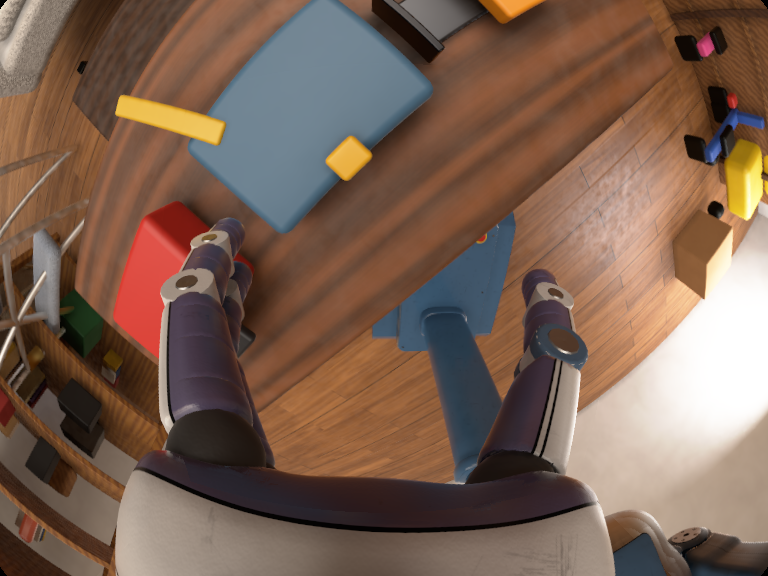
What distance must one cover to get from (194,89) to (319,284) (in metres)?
0.272

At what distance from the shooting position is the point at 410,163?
26.6 centimetres

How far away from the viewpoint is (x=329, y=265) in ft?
1.045

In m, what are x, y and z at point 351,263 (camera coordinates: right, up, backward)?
(-0.036, 0.027, -0.319)

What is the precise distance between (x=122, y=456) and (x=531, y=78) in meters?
3.476

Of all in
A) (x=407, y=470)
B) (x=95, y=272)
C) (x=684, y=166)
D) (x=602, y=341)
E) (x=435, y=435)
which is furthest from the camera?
(x=407, y=470)

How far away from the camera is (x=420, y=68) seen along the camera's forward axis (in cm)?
21.6

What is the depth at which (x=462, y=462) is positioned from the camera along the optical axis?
519 mm

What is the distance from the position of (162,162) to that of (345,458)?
8.067 feet

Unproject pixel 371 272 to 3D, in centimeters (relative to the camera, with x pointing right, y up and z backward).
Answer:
(-1.4, 1.8, -32.5)

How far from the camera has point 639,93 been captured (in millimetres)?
205

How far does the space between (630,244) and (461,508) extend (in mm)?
1886

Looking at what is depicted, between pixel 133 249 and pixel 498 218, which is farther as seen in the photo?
pixel 498 218

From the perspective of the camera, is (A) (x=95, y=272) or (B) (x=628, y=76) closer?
(B) (x=628, y=76)

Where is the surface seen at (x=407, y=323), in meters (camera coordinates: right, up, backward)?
(0.088, -0.132, -1.058)

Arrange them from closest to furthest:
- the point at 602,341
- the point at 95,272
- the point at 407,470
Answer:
the point at 95,272, the point at 602,341, the point at 407,470

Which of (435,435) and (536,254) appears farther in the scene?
(435,435)

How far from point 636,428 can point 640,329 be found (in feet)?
2.811

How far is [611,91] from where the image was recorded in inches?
8.33

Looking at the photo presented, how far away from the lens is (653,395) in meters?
1.550

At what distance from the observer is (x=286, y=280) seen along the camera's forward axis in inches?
12.80

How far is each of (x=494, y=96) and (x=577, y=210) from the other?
48.35 inches

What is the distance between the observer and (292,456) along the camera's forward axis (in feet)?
6.884
